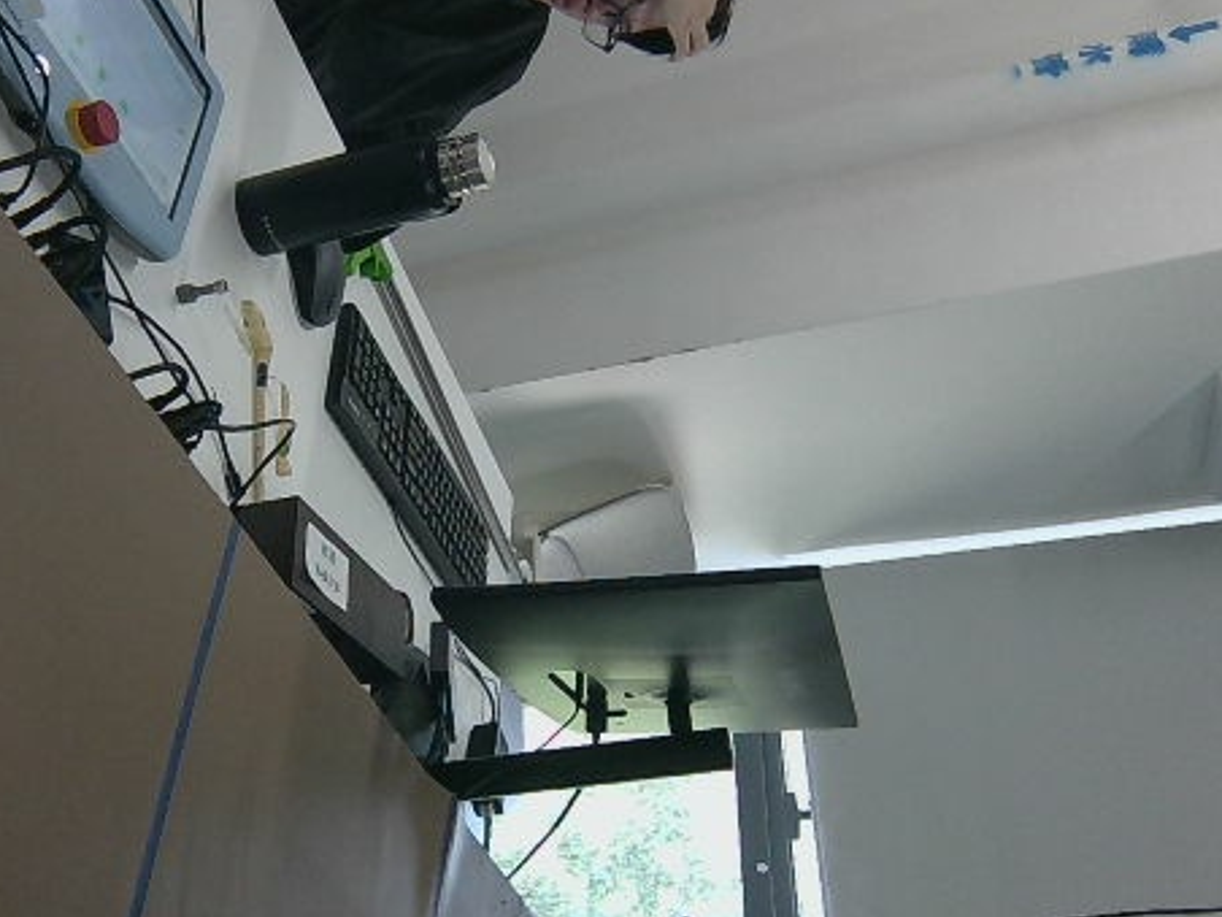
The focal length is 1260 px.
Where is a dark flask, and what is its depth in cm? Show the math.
Location: (358, 193)
Edges: (238, 220), (489, 164)
Size in pixels = sqrt((489 - 238)**2 + (220 - 164)**2) = 257 px
Real size ~ 22.8 cm
Depth = focal length * real size / size in pixels = 1260 * 22.8 / 257 = 111.8 cm
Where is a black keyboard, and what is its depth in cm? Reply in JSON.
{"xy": [371, 404], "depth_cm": 130.6}
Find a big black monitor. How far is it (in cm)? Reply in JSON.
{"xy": [688, 661], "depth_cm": 114.3}
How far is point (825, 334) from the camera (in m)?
2.29
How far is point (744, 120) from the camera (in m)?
2.46
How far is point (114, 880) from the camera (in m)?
0.64
